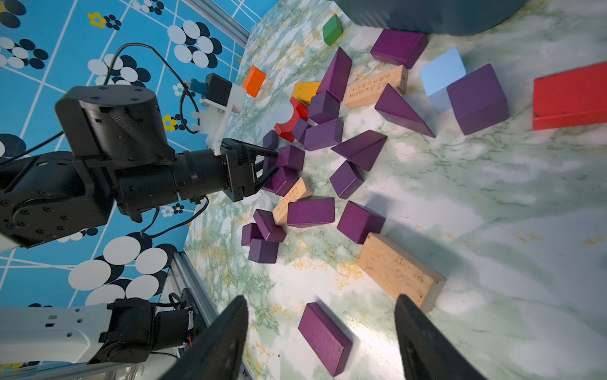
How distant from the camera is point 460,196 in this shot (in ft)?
0.55

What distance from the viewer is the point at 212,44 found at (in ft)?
2.23

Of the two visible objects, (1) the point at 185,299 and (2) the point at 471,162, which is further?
(1) the point at 185,299

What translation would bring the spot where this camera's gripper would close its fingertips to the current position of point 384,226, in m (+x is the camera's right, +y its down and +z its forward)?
(0.066, -0.014, 0.109)

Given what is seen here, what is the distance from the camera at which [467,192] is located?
166 mm

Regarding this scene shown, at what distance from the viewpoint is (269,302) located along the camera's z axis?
291 millimetres

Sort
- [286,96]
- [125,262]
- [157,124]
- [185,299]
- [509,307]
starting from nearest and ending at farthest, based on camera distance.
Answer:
1. [509,307]
2. [157,124]
3. [286,96]
4. [185,299]
5. [125,262]

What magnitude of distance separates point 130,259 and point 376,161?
726 millimetres

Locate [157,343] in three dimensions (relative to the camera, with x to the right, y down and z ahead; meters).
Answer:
(-0.295, 0.273, 0.394)

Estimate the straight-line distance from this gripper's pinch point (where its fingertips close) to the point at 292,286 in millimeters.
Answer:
187

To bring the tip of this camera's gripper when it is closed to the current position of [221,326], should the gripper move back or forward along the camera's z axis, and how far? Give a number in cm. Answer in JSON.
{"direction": "back", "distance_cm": 2.1}

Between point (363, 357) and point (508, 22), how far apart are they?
294mm

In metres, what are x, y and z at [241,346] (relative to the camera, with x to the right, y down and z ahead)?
(-0.029, 0.060, 0.084)

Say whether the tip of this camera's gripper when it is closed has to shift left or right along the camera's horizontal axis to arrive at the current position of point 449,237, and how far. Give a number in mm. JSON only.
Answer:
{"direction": "right", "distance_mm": 104}

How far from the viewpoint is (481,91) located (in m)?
0.15

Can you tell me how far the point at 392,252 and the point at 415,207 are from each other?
49 mm

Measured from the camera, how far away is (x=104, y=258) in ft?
1.84

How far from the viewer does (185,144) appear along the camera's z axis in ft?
2.16

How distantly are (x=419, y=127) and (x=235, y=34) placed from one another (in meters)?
0.75

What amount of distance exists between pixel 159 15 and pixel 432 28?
2.408 feet

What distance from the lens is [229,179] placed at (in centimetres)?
27.8

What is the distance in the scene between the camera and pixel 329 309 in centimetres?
22.3

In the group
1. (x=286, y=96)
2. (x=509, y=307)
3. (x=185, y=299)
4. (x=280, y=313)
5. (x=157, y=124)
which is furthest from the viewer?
(x=185, y=299)

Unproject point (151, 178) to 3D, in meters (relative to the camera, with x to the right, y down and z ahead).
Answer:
(-0.184, -0.008, 0.237)

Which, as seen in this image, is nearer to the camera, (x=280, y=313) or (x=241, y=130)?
(x=280, y=313)

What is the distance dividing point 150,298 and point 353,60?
0.81 m

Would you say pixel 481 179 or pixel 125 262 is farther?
pixel 125 262
